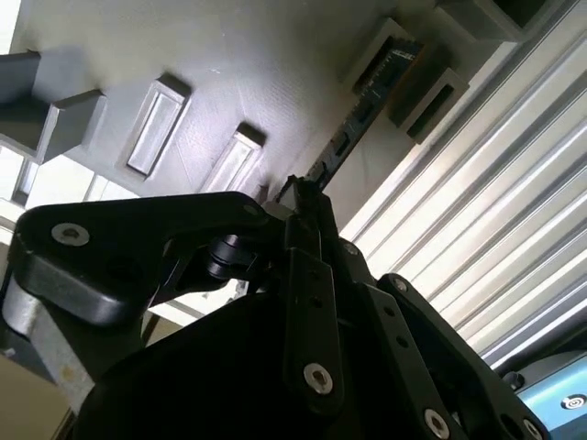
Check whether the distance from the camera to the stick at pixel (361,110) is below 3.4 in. no
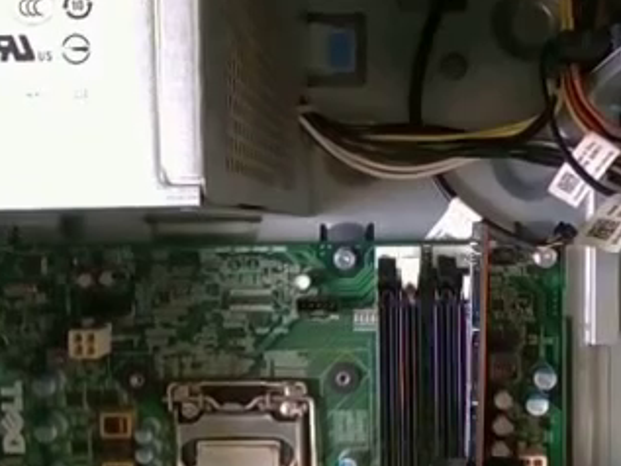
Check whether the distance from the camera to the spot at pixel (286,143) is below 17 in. yes
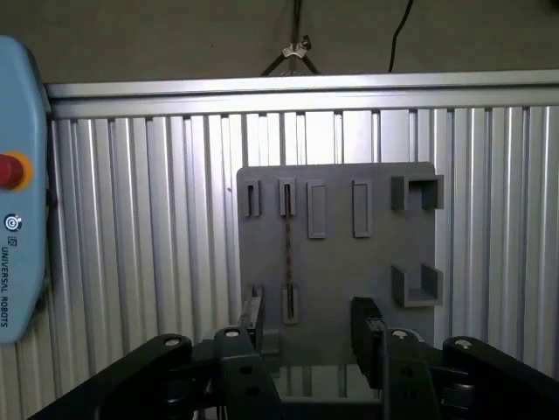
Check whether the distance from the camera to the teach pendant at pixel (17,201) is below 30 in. yes
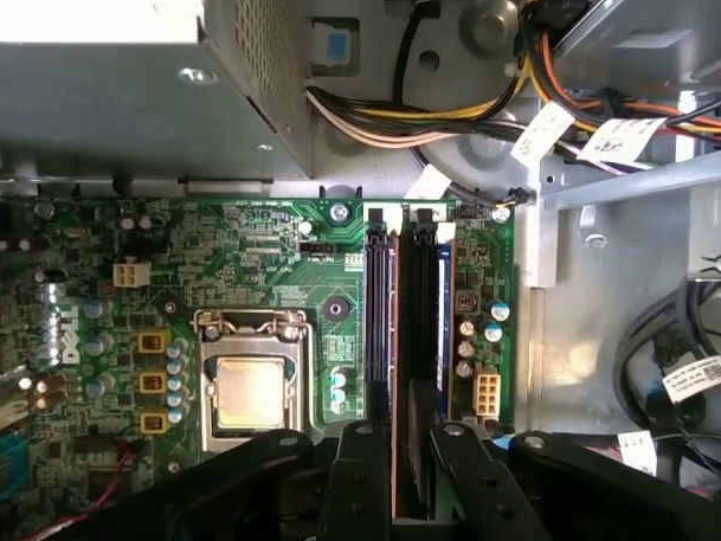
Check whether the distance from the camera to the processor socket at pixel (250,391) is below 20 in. yes
